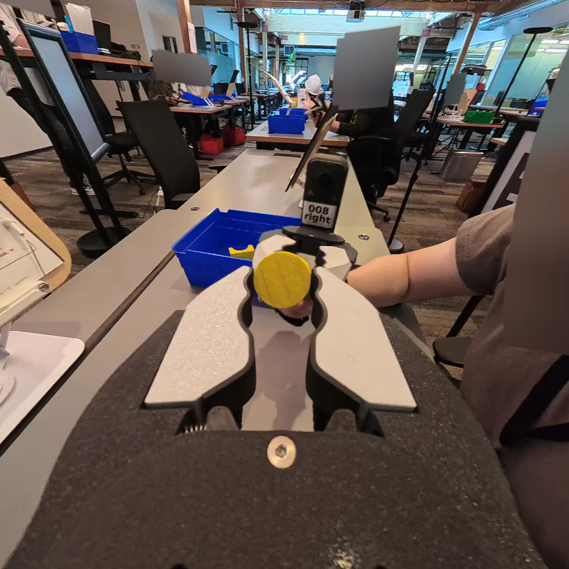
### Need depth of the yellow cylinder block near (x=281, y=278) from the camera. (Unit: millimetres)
123 millimetres

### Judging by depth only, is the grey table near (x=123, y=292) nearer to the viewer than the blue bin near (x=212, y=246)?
yes

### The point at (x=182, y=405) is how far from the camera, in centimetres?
6.2 centimetres

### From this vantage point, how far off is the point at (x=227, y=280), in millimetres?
112 millimetres

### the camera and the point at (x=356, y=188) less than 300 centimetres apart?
yes

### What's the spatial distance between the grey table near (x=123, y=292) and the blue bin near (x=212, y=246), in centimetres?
22.4 centimetres

